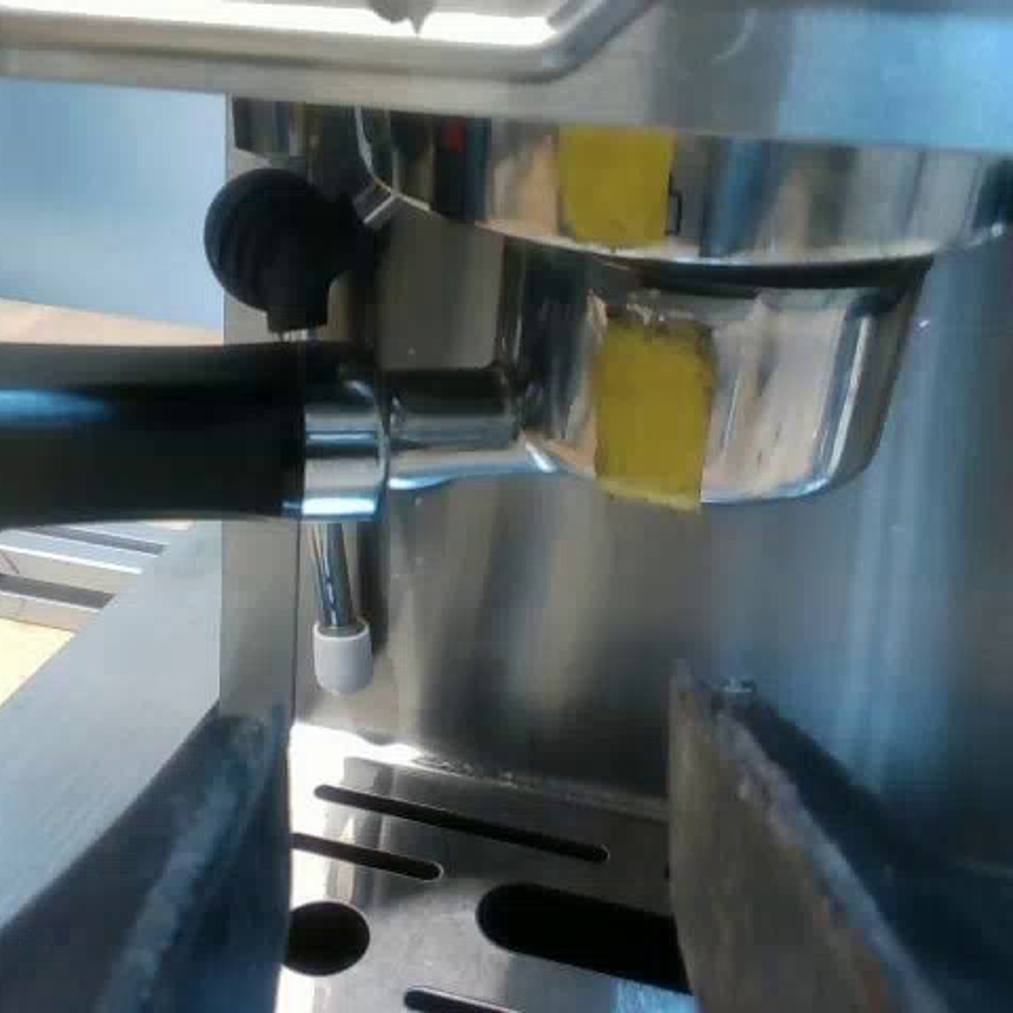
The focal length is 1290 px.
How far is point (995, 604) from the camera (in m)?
0.25
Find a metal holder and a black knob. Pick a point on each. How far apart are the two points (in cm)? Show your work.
Metal holder: at (758, 425), depth ≈ 17.3 cm
Black knob: at (273, 237), depth ≈ 24.5 cm
Offset in the image plane ≈ 8.6 cm
Depth offset = 24.5 - 17.3 = 7.2 cm
Straight-line distance = √(offset in the image plane² + depth offset²) = √(8.6² + 7.2²) = 11.2 cm
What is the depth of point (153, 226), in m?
0.71
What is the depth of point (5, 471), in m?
0.18
